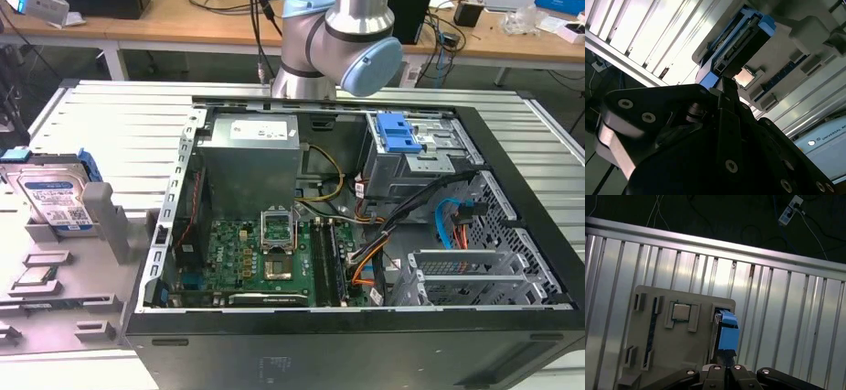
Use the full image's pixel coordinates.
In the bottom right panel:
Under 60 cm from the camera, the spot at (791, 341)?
Yes.
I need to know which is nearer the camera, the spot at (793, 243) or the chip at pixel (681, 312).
chip at pixel (681, 312)
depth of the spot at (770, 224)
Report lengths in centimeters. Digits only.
118.7
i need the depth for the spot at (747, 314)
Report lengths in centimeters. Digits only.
34.3
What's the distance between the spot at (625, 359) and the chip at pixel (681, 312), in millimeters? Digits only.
138
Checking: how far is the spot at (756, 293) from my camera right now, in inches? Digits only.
13.6
